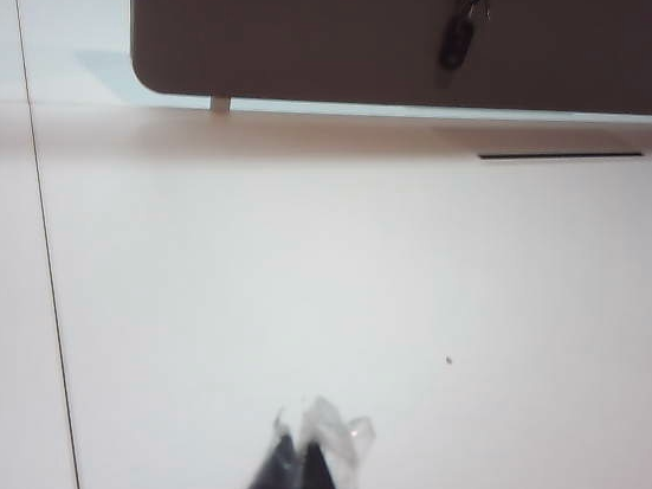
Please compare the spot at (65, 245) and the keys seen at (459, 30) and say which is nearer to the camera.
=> the spot at (65, 245)
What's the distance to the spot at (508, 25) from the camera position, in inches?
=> approx. 29.9in
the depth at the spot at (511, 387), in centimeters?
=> approx. 36.5cm
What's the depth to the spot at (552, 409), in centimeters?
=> approx. 35.6cm
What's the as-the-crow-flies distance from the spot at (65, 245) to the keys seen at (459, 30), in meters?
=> approx. 0.577m
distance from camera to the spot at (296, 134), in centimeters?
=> approx. 65.0cm
